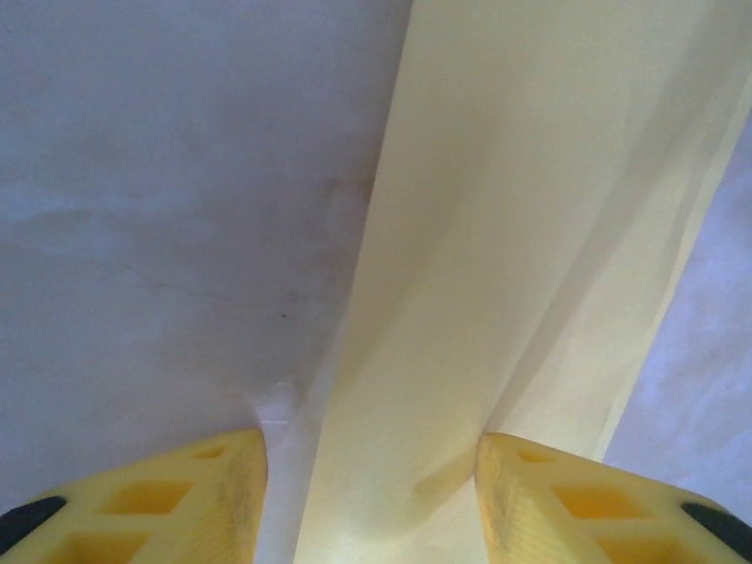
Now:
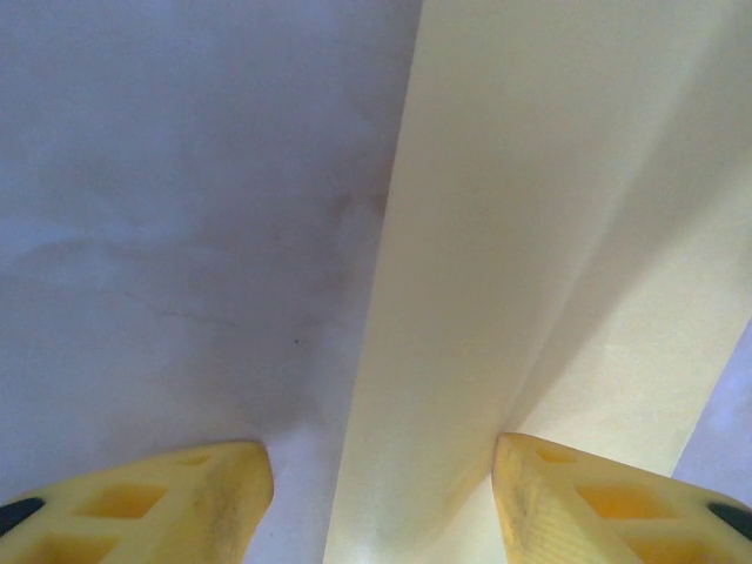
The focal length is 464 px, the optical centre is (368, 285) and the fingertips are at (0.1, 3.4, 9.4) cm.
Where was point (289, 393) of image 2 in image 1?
[276, 367]
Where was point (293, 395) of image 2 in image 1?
[279, 369]
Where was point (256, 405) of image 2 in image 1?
[246, 380]
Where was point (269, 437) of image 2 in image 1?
[257, 411]
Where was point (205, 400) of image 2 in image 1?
[196, 372]
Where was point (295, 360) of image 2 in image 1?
[282, 335]
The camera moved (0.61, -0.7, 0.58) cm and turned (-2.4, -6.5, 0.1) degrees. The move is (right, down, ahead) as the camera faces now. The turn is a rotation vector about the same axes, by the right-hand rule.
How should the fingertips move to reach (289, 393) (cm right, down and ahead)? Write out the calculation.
Same point in image 1: (276, 367)
Lens distortion: small
Corrected for the turn = (276, 367) rotated by (2.4, 6.5, -0.1) degrees = (330, 346)
Shift in y = 346 - 393 = -47 px
Pixels from centre = 346 - 285 = 61 px
Depth = (focal length * move down - pixels from centre * move ahead) / shift = (464 * (-0.7) - 61 * 0.58) / (-47) = (-324.8 - 35.38) / (-47) = -360.18 / (-47) = 7.7 cm
Right of the camera = (x - centre x) * depth / focal length = (289 - 368) * 7.7 / 464 = -1.3 cm
Down from the camera = (y - centre y) * depth / focal length = (393 - 285) * 7.7 / 464 = 1.8 cm
Offset = (right, down, depth) - fingertips = (-1.3, 1.8, 7.7) - (0.1, 3.4, 9.4) = (-1.4, -1.6, -1.7) cm
If I closed now, would that point be between the fingertips? no
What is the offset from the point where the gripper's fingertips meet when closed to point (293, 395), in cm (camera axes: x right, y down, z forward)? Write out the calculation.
Same point in image 1: (279, 369)
Lens distortion: small
Corrected for the turn = (279, 369) rotated by (2.4, 6.5, -0.1) degrees = (333, 348)
Shift in y = 348 - 395 = -47 px
Pixels from centre = 348 - 285 = 63 px
Depth = (focal length * move down - pixels from centre * move ahead) / shift = (464 * (-0.7) - 63 * 0.58) / (-47) = (-324.8 - 36.54) / (-47) = -361.34 / (-47) = 7.7 cm
Right of the camera = (x - centre x) * depth / focal length = (293 - 368) * 7.7 / 464 = -1.2 cm
Down from the camera = (y - centre y) * depth / focal length = (395 - 285) * 7.7 / 464 = 1.8 cm
Offset = (right, down, depth) - fingertips = (-1.2, 1.8, 7.7) - (0.1, 3.4, 9.4) = (-1.3, -1.6, -1.7) cm
If I closed now, would that point be between the fingertips? no
